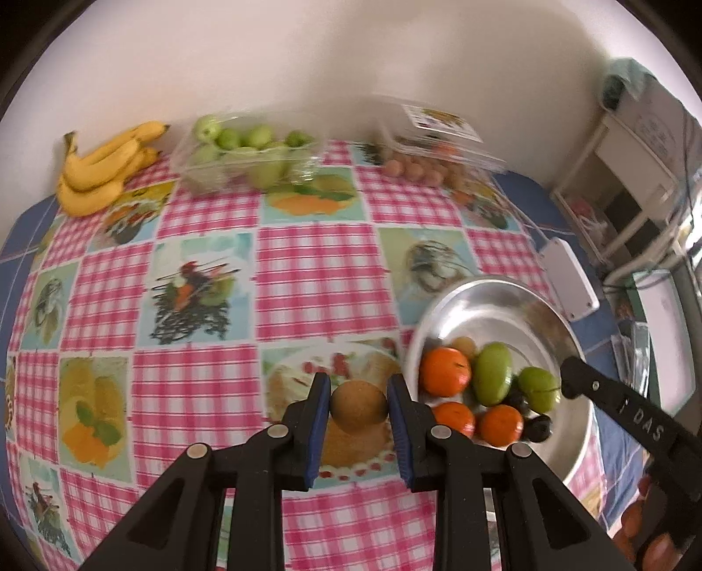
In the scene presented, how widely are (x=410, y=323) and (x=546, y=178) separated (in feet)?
1.856

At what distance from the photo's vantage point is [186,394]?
0.177m

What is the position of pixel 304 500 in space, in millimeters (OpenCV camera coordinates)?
(-37, 141, 159)

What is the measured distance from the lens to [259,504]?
4.6cm

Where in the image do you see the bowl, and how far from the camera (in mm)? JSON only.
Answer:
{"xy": [491, 302], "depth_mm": 254}

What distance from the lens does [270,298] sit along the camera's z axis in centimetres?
22.7

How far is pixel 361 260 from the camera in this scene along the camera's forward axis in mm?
262

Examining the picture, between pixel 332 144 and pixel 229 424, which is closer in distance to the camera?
pixel 229 424

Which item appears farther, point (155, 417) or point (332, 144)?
point (332, 144)

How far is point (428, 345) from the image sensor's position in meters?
0.215

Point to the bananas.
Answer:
(103, 169)

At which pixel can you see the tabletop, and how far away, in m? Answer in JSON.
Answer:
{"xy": [306, 272], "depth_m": 0.245}

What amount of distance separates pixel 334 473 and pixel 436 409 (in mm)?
91

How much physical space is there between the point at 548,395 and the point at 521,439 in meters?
0.050

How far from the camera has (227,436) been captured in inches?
6.73

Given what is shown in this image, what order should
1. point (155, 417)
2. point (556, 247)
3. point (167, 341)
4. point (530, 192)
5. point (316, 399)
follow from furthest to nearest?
point (530, 192) > point (556, 247) > point (167, 341) > point (155, 417) > point (316, 399)

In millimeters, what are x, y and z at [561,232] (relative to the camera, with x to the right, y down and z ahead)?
(393, -146, 389)

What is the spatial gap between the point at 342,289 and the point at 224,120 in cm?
27.7

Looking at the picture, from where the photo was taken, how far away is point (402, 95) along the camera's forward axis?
0.315 meters

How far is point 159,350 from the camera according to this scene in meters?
0.186
